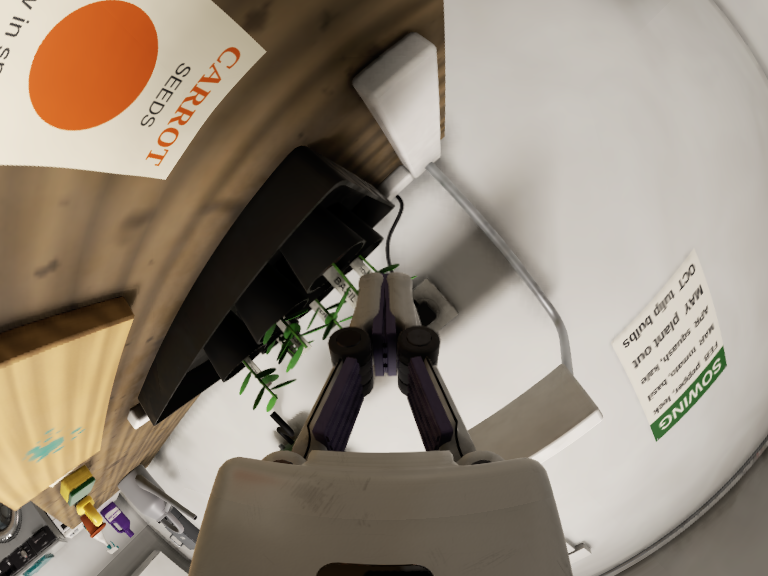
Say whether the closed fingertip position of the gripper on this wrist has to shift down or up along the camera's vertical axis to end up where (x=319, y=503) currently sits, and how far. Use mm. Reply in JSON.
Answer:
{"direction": "down", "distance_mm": 29}

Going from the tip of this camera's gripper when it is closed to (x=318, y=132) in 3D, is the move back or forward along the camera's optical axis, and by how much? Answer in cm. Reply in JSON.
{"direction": "forward", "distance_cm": 5.7}

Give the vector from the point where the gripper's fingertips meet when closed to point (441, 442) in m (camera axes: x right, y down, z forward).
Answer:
(0.015, 0.032, -0.064)

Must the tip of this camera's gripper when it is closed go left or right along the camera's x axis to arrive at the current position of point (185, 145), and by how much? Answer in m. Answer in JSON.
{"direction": "left", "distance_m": 0.096}

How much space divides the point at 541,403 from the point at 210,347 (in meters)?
0.402

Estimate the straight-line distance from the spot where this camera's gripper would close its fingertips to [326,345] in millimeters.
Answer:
458

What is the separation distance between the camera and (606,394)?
1.558 ft

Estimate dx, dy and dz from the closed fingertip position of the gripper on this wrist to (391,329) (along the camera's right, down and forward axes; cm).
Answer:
(0.2, 0.5, -3.0)

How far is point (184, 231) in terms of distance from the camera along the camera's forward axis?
6.39 inches

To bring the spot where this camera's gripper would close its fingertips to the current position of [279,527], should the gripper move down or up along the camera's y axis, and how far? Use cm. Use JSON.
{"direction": "down", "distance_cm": 3.2}

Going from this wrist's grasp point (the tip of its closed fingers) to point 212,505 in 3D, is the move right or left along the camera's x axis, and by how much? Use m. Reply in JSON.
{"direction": "left", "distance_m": 0.034}

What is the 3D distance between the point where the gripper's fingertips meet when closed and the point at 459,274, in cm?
38.1

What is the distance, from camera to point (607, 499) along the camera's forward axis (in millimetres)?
517

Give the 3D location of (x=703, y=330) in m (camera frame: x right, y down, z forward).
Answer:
(0.750, 0.100, 0.393)

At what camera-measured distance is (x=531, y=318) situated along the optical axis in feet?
1.581

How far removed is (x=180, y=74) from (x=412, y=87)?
0.154m

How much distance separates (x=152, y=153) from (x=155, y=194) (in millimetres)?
29

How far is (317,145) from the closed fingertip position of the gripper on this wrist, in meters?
0.151

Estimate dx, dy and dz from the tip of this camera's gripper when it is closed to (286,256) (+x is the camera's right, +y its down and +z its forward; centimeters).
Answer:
(-8.9, -3.8, 11.9)

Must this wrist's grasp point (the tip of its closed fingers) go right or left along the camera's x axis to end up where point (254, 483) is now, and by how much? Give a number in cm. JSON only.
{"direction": "left", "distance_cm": 2.6}
